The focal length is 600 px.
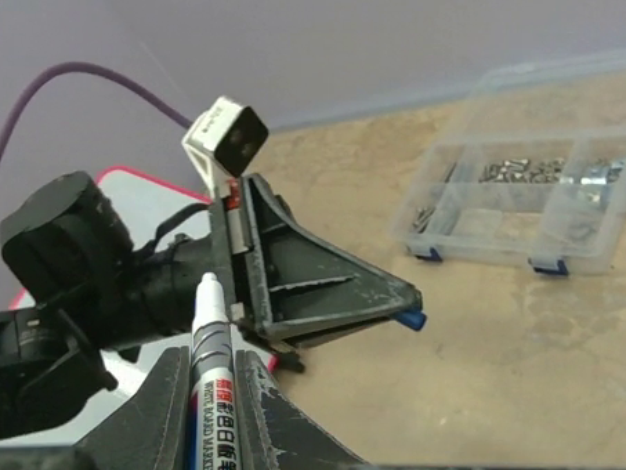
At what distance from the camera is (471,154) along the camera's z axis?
0.68 meters

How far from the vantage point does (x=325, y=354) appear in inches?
24.18

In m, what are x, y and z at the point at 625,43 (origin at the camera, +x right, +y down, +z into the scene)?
(0.315, -0.195, 0.671)

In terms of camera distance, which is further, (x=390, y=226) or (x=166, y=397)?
(x=390, y=226)

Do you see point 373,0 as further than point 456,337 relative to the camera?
Yes

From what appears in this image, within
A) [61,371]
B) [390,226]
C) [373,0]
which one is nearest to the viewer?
[61,371]

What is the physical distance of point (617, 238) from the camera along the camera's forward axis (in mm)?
532

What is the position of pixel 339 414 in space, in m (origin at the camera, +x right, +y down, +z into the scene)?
(0.023, 0.166, 0.559)

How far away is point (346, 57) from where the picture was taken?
821 millimetres

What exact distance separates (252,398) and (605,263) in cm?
47.9

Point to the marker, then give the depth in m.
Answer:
(209, 324), 0.149 m

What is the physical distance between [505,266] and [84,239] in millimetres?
391

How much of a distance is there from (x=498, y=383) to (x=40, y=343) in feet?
1.17

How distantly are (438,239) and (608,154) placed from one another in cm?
16.2

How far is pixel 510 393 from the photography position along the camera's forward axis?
49.4 cm

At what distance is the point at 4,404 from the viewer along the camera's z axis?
33.6 centimetres

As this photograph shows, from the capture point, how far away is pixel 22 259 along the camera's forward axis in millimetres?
325

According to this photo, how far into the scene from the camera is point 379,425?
53.1 cm
